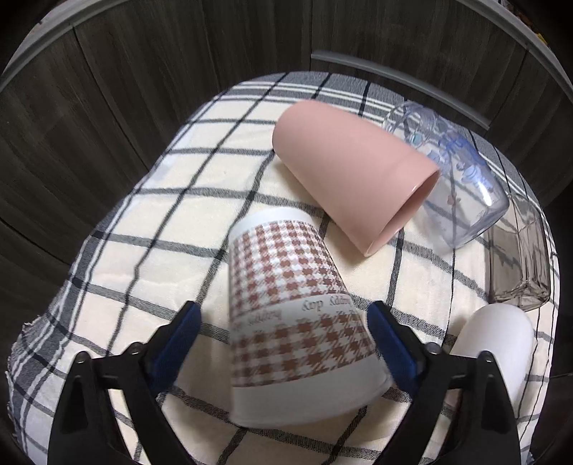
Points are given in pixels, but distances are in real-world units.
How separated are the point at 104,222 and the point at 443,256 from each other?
0.309m

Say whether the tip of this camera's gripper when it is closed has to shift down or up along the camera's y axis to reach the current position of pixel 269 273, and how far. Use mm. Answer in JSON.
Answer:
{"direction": "up", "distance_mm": 23}

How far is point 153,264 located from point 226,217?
67 mm

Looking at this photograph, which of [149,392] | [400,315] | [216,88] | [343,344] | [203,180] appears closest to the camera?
[149,392]

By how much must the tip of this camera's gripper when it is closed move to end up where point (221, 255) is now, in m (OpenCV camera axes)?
(-0.043, -0.026, 0.016)

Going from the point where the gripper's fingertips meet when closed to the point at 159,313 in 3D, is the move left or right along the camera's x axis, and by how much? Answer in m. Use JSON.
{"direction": "left", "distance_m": 0.085}

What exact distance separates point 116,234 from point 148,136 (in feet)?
1.863

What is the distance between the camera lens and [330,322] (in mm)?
72

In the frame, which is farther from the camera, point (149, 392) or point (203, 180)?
point (203, 180)

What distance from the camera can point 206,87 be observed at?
25.05 inches

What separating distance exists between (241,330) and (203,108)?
27.4 cm

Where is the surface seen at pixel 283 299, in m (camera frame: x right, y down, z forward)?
(0.000, 0.020, 0.077)

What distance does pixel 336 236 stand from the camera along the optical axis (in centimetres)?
15.3

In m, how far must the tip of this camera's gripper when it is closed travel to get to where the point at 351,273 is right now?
0.049

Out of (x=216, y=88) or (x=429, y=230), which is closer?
(x=429, y=230)

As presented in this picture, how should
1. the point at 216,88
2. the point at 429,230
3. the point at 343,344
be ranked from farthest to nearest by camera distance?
the point at 216,88, the point at 429,230, the point at 343,344

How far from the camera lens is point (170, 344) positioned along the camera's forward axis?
0.073 metres

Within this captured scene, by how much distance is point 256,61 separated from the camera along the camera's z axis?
55.0 centimetres

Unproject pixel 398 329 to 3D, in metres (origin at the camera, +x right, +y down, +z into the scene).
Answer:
(0.047, 0.036, 0.077)

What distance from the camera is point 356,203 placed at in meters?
0.106

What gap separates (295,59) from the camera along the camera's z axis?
50.7 cm

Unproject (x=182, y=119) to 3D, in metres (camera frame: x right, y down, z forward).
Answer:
(-0.361, -0.438, 0.628)

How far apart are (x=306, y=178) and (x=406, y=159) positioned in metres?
0.063

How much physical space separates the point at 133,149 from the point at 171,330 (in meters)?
0.666

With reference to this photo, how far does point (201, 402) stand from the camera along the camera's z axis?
0.104 meters

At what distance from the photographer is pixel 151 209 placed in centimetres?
16.5

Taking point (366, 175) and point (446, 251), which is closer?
point (366, 175)
